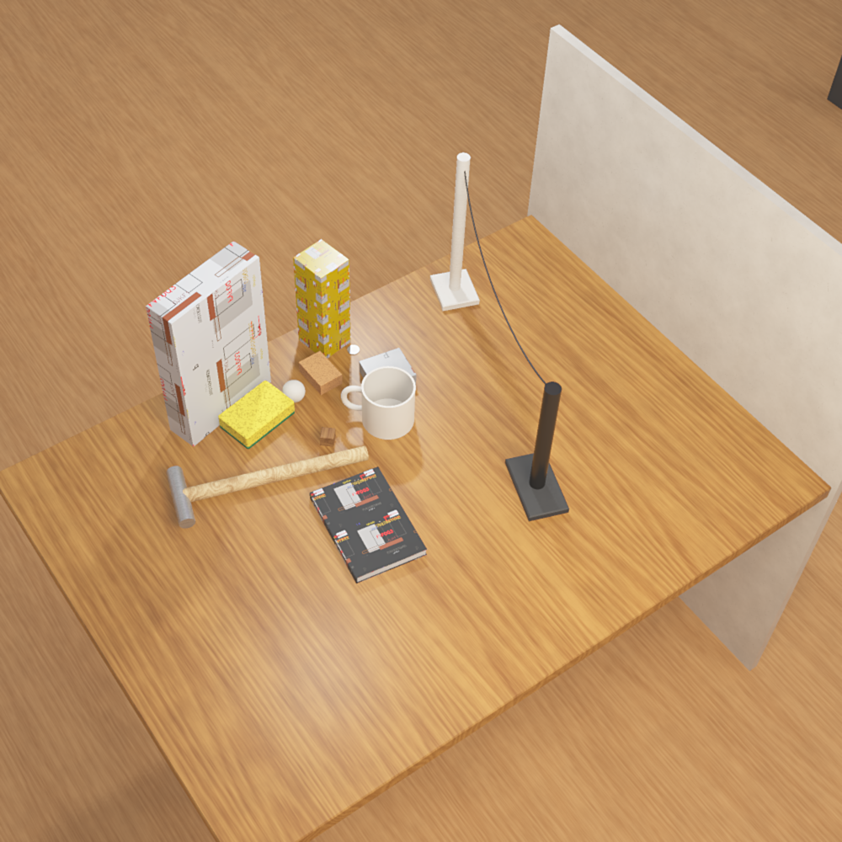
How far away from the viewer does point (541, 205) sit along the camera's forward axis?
2542 millimetres

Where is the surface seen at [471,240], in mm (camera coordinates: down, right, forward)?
(-487, 135, 3467)

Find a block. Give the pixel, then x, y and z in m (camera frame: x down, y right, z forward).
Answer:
(327, 436), at (0.027, -0.159, 2.190)

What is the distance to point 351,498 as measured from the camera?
2.121m

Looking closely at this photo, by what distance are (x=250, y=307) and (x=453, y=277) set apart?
45.4 cm

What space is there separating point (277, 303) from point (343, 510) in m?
1.300

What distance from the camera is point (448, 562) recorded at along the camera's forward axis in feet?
6.784

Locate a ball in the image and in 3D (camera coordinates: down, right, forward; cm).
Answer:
(294, 390), at (-5.3, -22.0, 223.6)

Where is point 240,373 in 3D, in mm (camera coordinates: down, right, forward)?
(-81, -308, 2193)

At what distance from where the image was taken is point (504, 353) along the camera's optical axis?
2.353 metres

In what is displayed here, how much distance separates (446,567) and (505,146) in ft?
6.425

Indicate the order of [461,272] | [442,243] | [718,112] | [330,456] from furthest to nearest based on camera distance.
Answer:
[718,112], [442,243], [461,272], [330,456]

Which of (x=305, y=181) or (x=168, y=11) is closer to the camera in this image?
(x=305, y=181)

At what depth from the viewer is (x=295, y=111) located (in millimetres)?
3789

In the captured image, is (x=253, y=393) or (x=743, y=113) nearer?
(x=253, y=393)

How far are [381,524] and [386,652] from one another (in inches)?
8.91

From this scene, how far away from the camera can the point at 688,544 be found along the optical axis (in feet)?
6.897

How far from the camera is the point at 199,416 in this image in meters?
2.162

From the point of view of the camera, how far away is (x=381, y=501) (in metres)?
2.118
